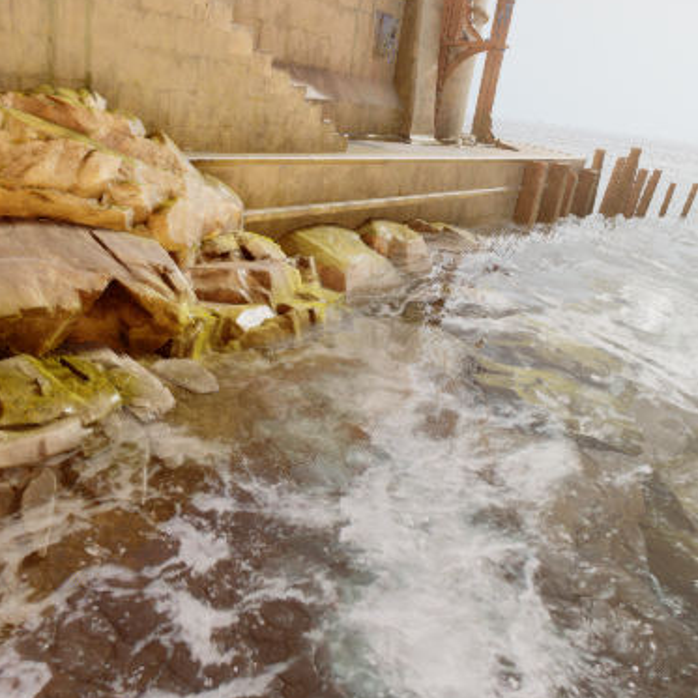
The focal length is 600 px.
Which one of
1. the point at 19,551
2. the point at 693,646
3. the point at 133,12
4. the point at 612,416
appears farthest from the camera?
the point at 612,416

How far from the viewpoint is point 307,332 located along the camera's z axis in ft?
20.1

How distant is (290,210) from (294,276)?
46.0 inches

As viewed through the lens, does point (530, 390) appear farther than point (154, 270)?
Yes

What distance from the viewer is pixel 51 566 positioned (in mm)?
3230

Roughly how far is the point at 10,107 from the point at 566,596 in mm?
5504

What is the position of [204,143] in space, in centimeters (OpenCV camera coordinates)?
(-167, -238, 658)

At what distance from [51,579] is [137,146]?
391 cm

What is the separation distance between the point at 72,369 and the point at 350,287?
4243 millimetres

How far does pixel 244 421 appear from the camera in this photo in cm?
464

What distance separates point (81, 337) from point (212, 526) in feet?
6.13

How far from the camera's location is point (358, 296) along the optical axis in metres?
8.07

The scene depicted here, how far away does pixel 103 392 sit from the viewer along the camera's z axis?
413 centimetres

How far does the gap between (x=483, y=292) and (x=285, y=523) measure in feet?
28.5

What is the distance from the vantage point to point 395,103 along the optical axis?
1320cm

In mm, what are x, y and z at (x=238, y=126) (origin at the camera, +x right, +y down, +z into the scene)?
(-1337, -2690, 6882)

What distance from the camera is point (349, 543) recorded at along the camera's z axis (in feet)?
13.1

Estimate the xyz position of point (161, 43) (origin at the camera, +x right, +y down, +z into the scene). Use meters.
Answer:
(-1.91, -3.11, 5.68)

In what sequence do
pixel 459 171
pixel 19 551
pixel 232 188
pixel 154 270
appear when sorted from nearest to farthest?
pixel 19 551 → pixel 154 270 → pixel 232 188 → pixel 459 171

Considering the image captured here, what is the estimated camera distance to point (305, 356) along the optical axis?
5.88 meters

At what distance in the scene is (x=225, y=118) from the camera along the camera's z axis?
6.68m

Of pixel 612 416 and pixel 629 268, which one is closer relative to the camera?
pixel 612 416

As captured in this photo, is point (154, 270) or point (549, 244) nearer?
point (154, 270)
